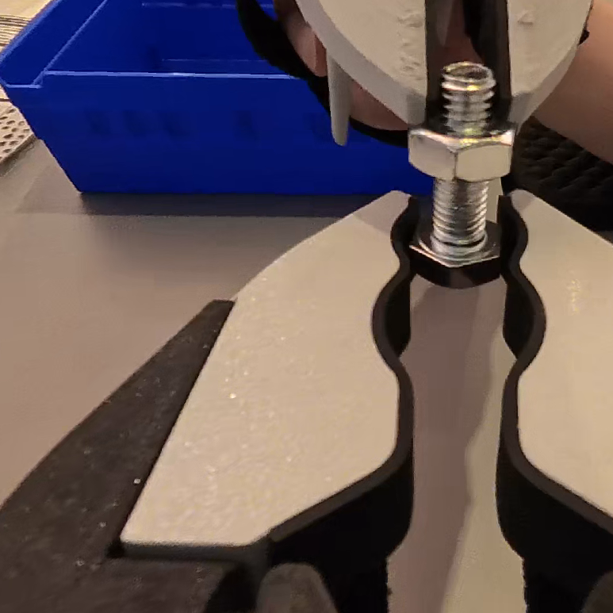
the blue bin at pixel (165, 103) depth (from camera) (centimeters) = 40.9
depth reading for pixel (250, 22) (centimeters) = 16.6
viewer distance to the nut at pixel (461, 149) (centimeters) = 9.3
pixel (174, 361) distance from viewpoint (centimeters) = 9.1
farther from viewpoint pixel (581, 116) vs pixel (52, 233) = pixel (52, 233)
sensor-to-pixel (492, 21) distance (centimeters) = 9.6
pixel (545, 153) distance from viewpoint (centimeters) = 42.4
